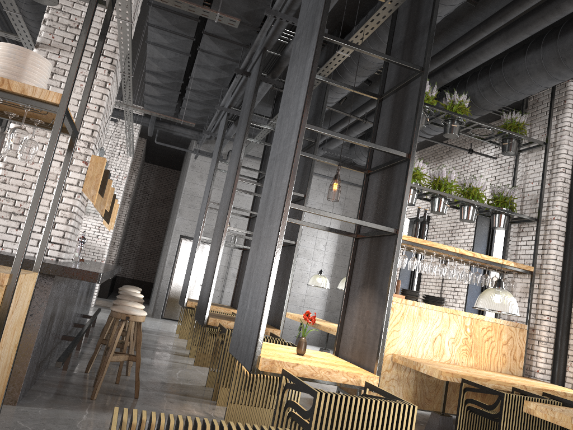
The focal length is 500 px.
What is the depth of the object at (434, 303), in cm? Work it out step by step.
Edge pixels: (422, 301), (445, 302)
Actual size: about 30.4 cm
Apparent size = sqrt((445 - 422)^2 + (302 - 301)^2) = 23 px
Distance from the camera = focal length * actual size / apparent size = 500 * 30.4 / 23 = 660.9 cm
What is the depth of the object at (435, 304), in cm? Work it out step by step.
Edge pixels: (423, 303), (444, 304)
Actual size: about 29.0 cm
Apparent size = sqrt((444 - 423)^2 + (304 - 303)^2) = 21 px
Distance from the camera = focal length * actual size / apparent size = 500 * 29.0 / 21 = 690.5 cm
